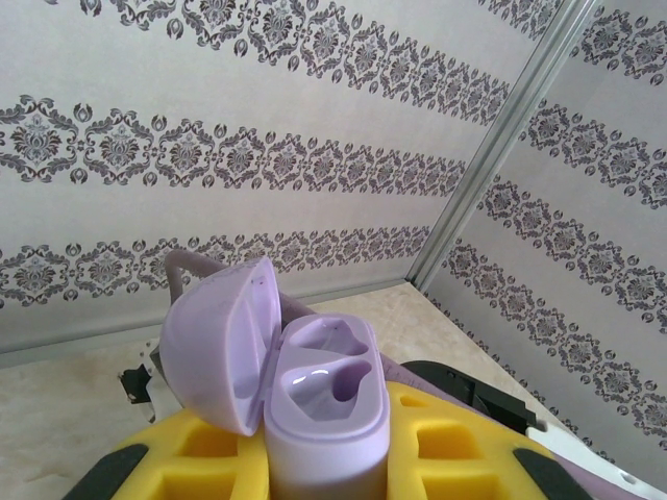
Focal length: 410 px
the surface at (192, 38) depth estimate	33 centimeters
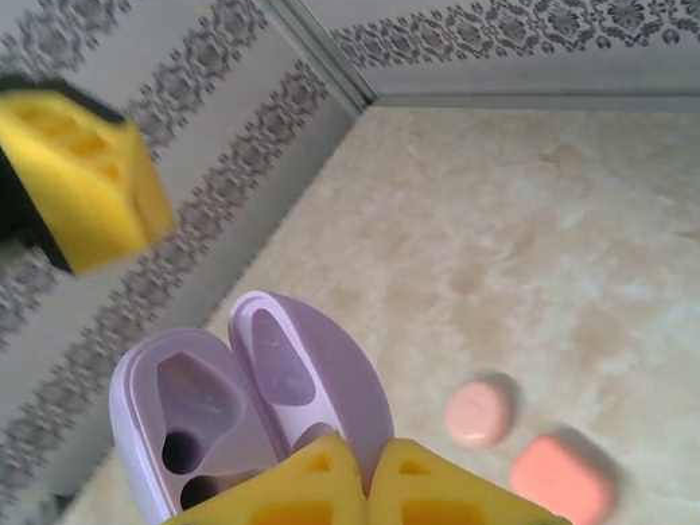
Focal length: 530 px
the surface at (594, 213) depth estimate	42 centimeters
